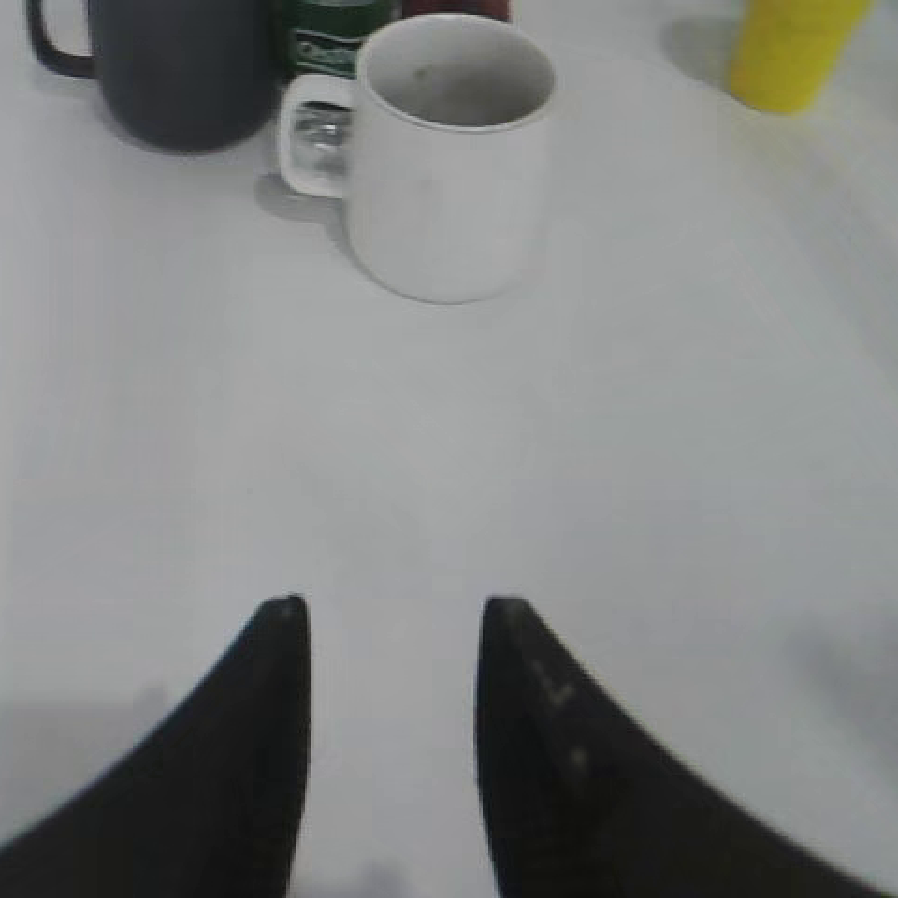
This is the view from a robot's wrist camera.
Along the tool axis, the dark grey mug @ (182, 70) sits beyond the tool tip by 34.8 cm.
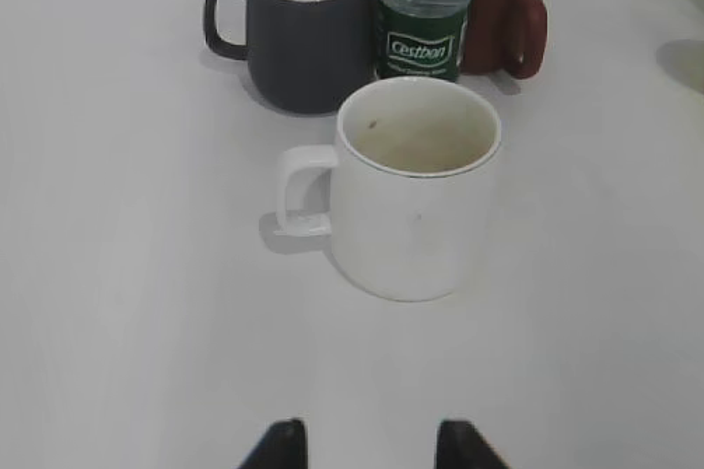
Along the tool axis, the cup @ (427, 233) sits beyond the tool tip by 22.2 cm.
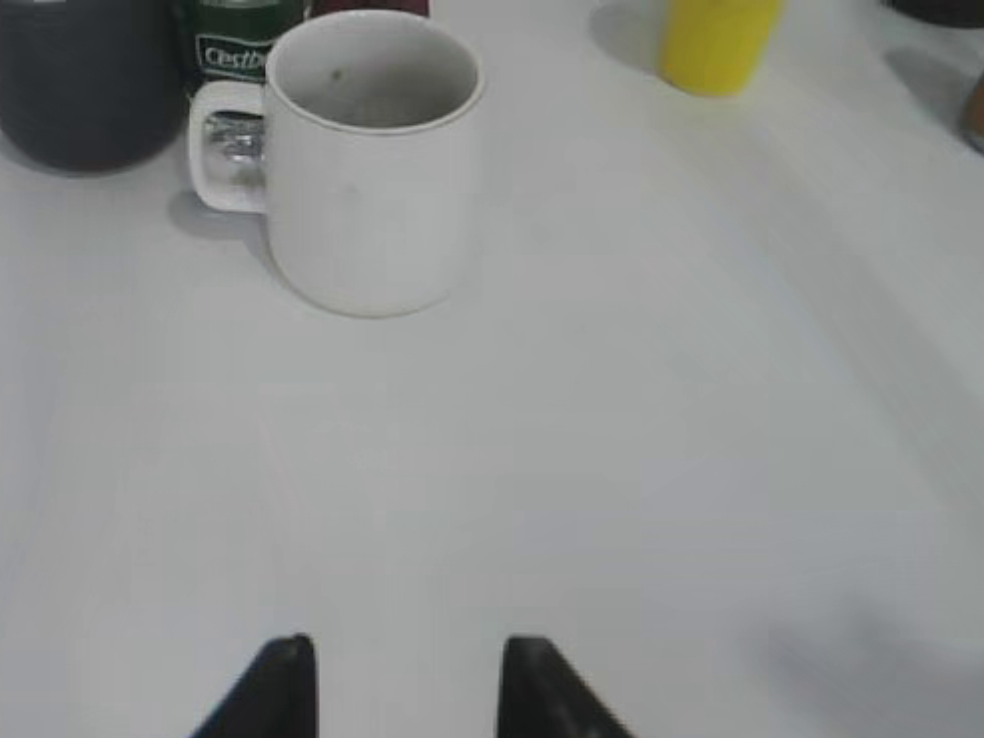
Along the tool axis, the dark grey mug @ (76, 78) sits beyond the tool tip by 33.9 cm.
